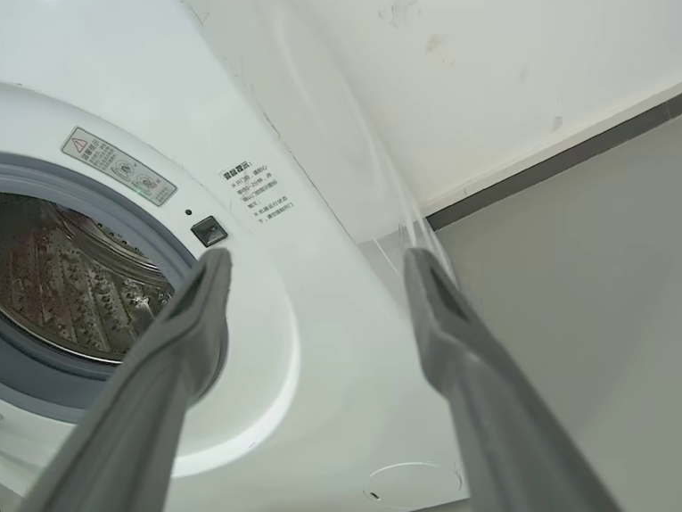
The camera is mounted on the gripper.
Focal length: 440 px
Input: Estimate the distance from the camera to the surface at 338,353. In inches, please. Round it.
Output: 16 inches.
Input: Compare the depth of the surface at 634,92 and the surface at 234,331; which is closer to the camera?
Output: The surface at 234,331.
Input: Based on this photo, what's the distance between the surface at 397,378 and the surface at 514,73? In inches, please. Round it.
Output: 26 inches.
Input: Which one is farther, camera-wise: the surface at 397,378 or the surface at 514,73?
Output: The surface at 514,73.
